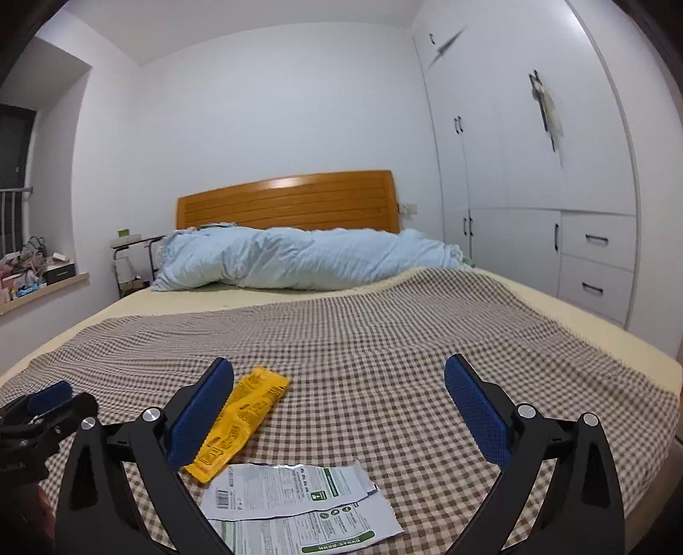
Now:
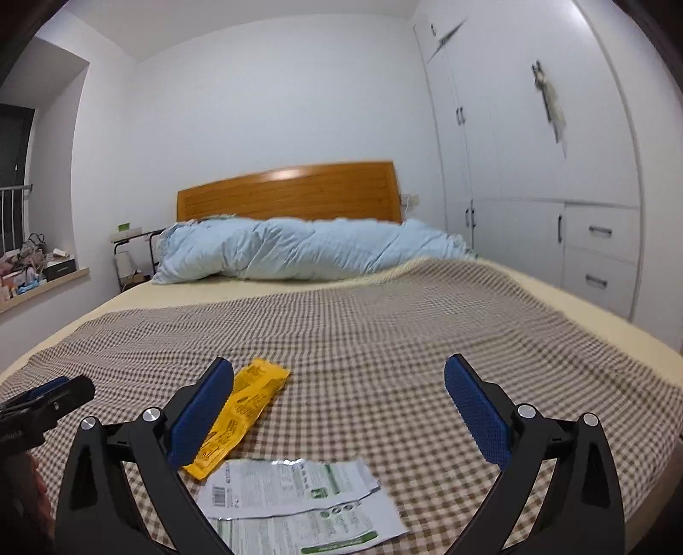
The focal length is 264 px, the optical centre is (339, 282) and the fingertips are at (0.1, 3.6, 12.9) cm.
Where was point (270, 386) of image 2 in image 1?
[271, 393]
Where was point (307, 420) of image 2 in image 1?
[306, 427]
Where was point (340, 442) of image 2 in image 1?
[338, 447]
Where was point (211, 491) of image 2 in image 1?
[215, 494]
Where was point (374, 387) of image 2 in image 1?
[371, 394]
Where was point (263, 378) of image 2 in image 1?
[264, 386]
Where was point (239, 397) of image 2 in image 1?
[241, 404]
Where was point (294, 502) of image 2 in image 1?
[294, 504]
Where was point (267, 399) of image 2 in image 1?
[268, 407]
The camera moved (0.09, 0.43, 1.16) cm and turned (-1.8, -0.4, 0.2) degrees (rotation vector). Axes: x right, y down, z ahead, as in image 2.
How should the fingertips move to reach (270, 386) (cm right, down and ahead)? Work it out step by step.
In image 1: (271, 393)
Lens distortion: small
Corrected for the turn = (271, 393) rotated by (1.8, 0.4, -0.2) degrees = (274, 383)
Shift in x = 274 − 270 = 4 px, too small to triangulate
Depth ≈ 33.5 cm
Right of the camera ≈ -9.5 cm
Down from the camera ≈ 14.2 cm
Offset = (right, down, depth) − fingertips = (-9.5, 14.2, 33.5) − (0.1, 3.6, 12.9) = (-9.6, 10.6, 20.6) cm
If I closed now, would that point be between the fingertips? no
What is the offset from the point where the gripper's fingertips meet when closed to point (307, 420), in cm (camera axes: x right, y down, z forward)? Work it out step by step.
In image 1: (306, 427)
Lens distortion: too large to triangulate
Depth ≈ 28.4 cm
Right of the camera ≈ -3.9 cm
Down from the camera ≈ 16.5 cm
Offset = (right, down, depth) − fingertips = (-3.9, 16.5, 28.4) − (0.1, 3.6, 12.9) = (-4.0, 12.9, 15.5) cm
If I closed now, would that point be between the fingertips? no
